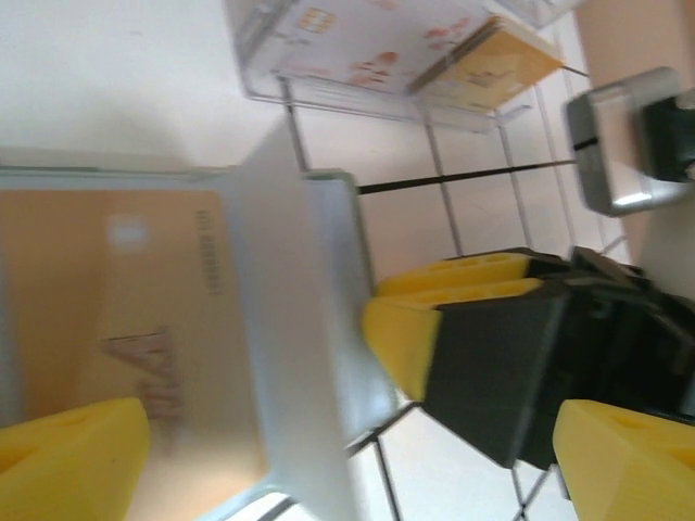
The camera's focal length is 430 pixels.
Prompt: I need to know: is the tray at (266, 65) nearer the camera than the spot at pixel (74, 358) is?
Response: No

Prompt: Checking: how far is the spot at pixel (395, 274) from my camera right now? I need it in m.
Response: About 0.200 m

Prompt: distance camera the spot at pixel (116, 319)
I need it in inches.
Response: About 4.1 in

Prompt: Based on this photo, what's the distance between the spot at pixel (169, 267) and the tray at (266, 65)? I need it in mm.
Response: About 85 mm

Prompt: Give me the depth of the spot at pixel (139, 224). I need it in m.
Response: About 0.112 m

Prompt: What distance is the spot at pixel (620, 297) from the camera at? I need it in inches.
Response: About 4.9 in

